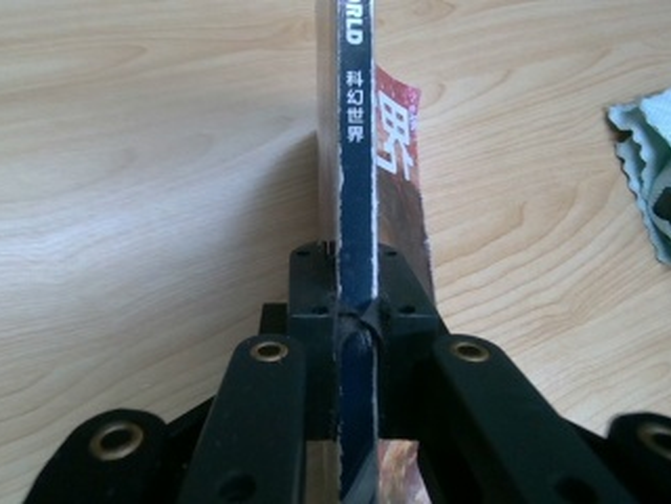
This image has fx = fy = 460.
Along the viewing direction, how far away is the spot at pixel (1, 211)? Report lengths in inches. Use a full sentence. The spot at pixel (1, 211) appears at a camera distance of 7.9in.
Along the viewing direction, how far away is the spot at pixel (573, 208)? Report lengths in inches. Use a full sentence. The spot at pixel (573, 208) appears at a camera distance of 12.8in.
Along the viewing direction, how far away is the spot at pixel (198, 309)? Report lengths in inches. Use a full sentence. The spot at pixel (198, 309) appears at a camera distance of 8.6in.
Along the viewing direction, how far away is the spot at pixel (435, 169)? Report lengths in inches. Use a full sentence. The spot at pixel (435, 169) appears at a camera distance of 11.6in.
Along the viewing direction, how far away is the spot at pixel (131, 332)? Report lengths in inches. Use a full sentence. The spot at pixel (131, 332) appears at a camera distance of 8.1in.
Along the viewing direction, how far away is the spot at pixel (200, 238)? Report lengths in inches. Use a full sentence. The spot at pixel (200, 238) appears at a camera distance of 9.0in.
